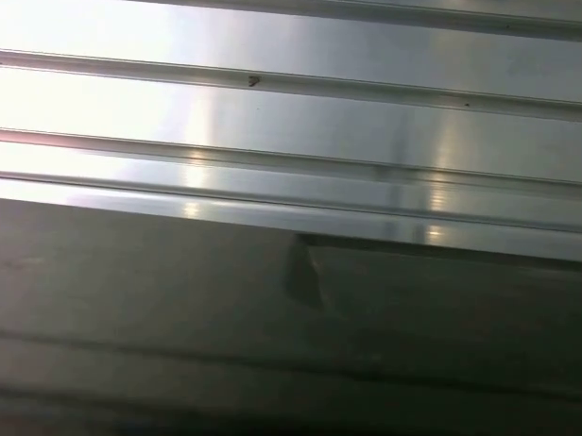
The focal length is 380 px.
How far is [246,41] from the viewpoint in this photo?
191mm

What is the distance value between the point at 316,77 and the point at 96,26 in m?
0.115

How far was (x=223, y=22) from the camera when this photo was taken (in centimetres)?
19.0

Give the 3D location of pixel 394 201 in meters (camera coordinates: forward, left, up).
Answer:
(0.203, -0.056, 0.009)

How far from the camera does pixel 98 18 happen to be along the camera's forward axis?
0.189m

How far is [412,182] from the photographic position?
0.663 ft

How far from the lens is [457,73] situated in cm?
19.0

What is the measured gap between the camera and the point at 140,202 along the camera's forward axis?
205mm

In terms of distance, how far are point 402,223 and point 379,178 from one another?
2.7 centimetres

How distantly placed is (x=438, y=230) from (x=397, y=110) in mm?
69

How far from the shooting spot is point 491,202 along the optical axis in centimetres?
20.1

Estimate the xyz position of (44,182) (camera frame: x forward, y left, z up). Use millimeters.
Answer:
(204, 135, 19)

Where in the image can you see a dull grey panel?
[294,347]

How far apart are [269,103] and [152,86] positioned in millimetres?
61

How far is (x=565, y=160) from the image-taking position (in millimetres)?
195
